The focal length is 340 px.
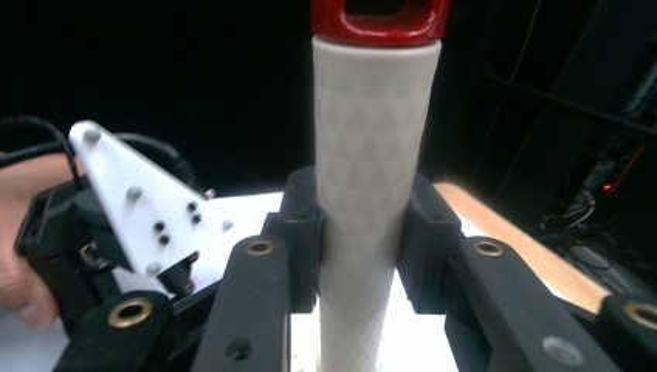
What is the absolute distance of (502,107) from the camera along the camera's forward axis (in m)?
1.220

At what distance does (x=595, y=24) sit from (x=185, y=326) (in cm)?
139.2

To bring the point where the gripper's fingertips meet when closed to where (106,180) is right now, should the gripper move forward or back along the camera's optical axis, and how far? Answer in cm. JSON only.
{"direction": "forward", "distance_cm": 2.4}

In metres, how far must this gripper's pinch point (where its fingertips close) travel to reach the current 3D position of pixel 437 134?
1.439

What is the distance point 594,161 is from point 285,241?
186.5 cm

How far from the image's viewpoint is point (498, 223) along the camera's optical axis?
505 millimetres

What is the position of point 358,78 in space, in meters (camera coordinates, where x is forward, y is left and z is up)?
(0.064, -0.006, 0.020)

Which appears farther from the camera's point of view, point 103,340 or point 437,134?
point 437,134

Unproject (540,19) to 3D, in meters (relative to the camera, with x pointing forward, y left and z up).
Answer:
(1.101, -0.699, 0.548)

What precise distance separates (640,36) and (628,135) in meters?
0.527

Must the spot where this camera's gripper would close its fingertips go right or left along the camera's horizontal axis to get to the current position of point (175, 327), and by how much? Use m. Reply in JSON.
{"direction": "left", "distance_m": 0.037}

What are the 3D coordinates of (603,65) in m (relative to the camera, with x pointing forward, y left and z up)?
(1.138, -0.938, 0.408)

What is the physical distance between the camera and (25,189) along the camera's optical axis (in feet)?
0.609

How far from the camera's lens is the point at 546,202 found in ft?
4.614

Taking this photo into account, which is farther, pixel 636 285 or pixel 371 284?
pixel 636 285

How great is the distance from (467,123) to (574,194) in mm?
675

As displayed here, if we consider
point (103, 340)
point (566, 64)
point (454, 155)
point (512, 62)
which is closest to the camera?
point (103, 340)

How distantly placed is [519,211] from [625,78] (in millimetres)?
597

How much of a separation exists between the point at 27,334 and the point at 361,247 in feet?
0.944

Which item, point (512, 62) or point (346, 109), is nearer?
point (346, 109)

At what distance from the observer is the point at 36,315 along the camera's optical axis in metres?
0.177

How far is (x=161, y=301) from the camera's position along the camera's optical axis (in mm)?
60

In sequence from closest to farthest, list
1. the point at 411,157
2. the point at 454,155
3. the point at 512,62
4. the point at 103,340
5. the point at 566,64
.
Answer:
the point at 103,340
the point at 411,157
the point at 566,64
the point at 512,62
the point at 454,155

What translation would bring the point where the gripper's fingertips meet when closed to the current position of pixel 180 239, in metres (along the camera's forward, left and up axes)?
(0.056, 0.083, -0.020)

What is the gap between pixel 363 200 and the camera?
78mm

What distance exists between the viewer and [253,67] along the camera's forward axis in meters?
0.767

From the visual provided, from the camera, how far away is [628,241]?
152.0 cm
